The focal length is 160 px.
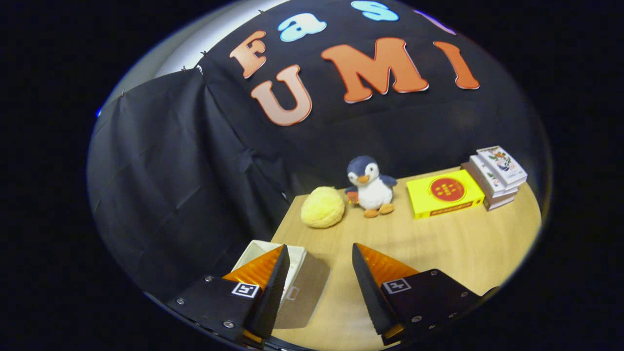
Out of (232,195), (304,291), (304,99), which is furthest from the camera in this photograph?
(232,195)

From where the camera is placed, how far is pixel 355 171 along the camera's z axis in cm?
47.4

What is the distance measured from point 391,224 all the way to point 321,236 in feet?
0.803

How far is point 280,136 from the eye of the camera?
86.0 centimetres

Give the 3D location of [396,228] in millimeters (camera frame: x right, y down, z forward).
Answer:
(249, 167, 432)

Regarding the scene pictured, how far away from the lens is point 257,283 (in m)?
0.078

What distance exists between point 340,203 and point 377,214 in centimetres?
13.8

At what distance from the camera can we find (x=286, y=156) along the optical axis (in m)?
0.942

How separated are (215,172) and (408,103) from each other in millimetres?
1058

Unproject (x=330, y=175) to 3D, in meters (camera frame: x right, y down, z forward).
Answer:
(0.083, -0.043, 0.897)

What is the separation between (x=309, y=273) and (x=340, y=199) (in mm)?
316

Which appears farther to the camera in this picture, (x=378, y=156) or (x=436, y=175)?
(x=378, y=156)

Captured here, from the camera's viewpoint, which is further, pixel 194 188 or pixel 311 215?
pixel 194 188

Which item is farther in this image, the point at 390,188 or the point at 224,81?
the point at 224,81

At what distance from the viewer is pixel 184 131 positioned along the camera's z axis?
65.9cm

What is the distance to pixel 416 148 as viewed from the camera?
592 mm

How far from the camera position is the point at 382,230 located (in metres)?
0.452

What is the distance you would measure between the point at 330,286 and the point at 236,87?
1166 mm

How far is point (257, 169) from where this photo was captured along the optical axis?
37.90 inches

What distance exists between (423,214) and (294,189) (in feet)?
2.659

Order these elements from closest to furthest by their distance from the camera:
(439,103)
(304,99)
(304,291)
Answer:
(304,291) → (439,103) → (304,99)

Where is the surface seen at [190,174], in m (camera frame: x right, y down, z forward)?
(-0.682, -0.045, 0.677)

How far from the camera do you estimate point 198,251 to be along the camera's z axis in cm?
59.4
